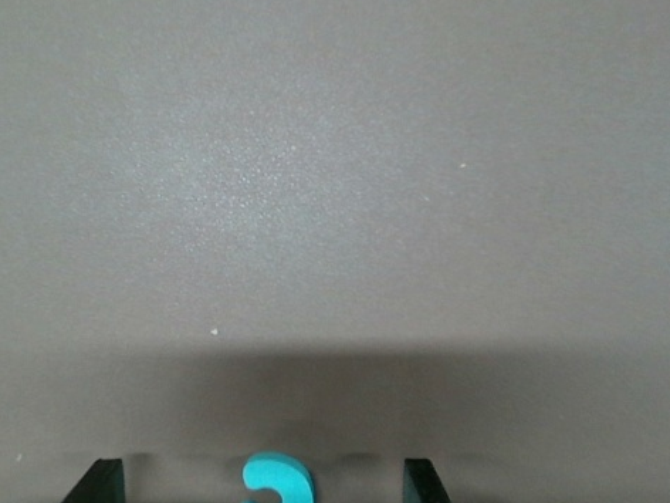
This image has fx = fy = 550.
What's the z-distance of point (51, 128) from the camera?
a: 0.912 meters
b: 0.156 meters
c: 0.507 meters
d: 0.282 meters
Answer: b
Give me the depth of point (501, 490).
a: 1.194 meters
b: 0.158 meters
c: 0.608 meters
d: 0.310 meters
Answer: b
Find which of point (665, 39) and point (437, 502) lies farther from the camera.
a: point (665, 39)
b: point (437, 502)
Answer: a
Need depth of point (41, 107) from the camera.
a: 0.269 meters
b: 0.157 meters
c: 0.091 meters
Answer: b
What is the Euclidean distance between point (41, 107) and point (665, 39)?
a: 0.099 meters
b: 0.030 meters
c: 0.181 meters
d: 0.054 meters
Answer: c
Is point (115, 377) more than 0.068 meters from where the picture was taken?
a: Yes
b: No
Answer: a
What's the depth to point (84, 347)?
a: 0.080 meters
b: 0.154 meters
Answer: b
